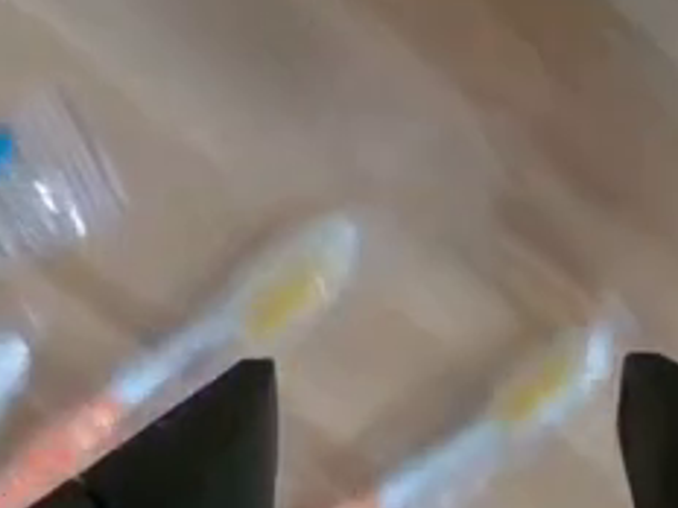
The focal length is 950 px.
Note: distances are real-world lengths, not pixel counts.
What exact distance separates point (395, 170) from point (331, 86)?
2.3 cm

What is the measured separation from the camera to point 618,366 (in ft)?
0.73

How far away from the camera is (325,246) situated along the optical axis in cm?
20.6

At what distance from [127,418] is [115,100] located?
74 millimetres

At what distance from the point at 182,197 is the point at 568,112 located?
0.08 m

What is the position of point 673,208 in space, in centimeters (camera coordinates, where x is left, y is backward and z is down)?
(-7.5, -20.7, -1.0)

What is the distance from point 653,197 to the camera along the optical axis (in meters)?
0.21

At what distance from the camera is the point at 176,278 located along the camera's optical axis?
0.21m

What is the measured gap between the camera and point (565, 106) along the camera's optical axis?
0.20 m

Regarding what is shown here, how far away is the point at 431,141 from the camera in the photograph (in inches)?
7.79

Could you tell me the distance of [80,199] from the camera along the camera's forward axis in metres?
0.20

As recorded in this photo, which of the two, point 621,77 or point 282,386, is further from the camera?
point 282,386

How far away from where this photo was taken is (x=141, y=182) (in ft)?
0.65

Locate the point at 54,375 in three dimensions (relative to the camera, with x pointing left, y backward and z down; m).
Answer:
(0.063, -0.214, 0.027)

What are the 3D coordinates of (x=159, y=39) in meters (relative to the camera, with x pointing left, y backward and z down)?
(0.035, -0.187, -0.043)

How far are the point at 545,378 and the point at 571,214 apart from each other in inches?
1.63

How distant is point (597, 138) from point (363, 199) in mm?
52

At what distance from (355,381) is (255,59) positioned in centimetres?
7.7

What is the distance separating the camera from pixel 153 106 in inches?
7.55
